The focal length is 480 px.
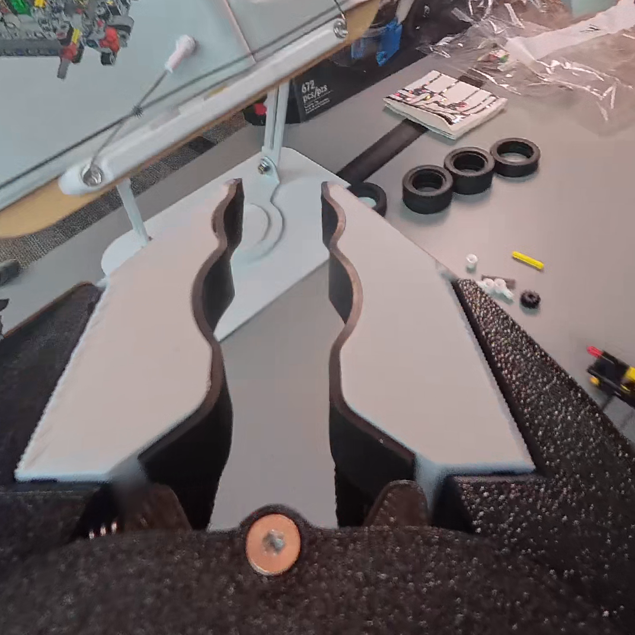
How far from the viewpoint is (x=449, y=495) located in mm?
69

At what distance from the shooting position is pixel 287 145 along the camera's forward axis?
0.500m

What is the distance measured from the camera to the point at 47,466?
6.6 centimetres

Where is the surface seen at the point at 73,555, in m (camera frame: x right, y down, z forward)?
(-0.026, 0.024, 0.055)

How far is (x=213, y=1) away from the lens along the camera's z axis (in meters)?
0.243

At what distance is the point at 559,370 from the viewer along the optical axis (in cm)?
8.2

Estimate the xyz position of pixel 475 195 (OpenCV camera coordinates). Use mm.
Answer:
(140, -115, 420)

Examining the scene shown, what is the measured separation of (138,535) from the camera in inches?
2.22

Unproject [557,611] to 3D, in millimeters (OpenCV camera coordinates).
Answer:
(23, 27, 54)

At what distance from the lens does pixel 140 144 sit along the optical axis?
24.4 cm

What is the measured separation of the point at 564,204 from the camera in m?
0.401

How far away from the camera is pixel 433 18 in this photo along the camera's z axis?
0.524m
